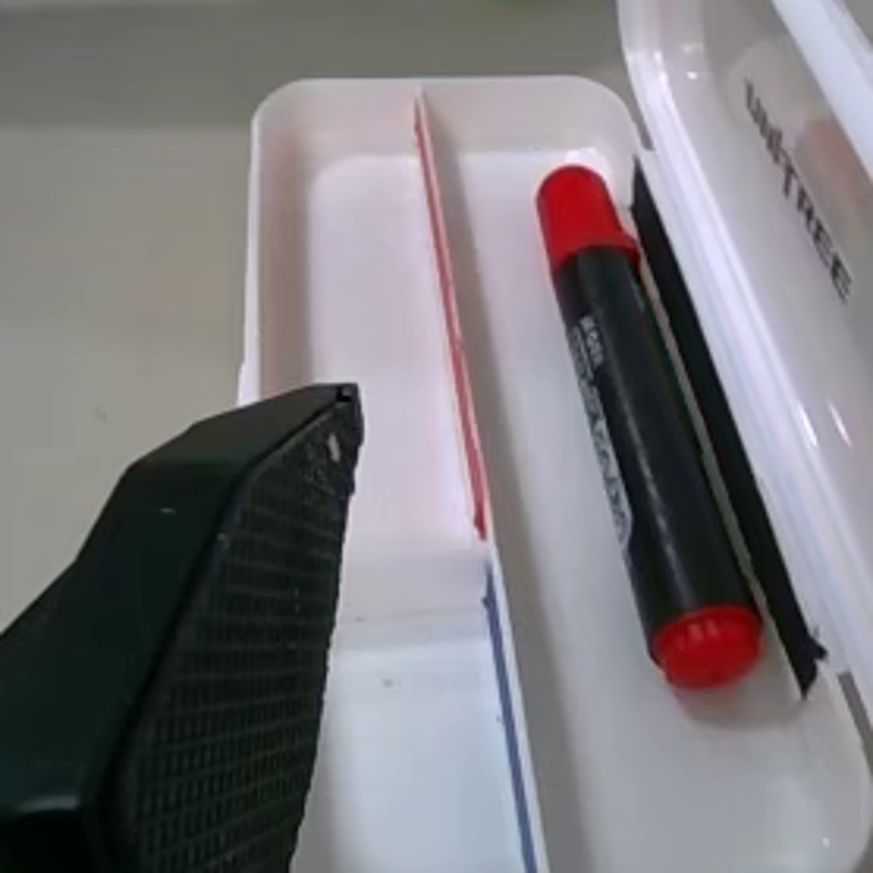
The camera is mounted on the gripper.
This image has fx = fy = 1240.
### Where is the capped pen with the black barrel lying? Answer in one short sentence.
It is lying in the right-hand compartment of the open white case.

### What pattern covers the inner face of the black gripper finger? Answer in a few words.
A raised grid pattern

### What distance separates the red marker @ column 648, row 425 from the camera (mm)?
Its depth is about 220 millimeters.

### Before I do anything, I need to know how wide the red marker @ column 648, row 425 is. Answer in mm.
About 19 millimeters.

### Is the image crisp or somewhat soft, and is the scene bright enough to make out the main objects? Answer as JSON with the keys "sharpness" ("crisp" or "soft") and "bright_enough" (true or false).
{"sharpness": "soft", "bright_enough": true}

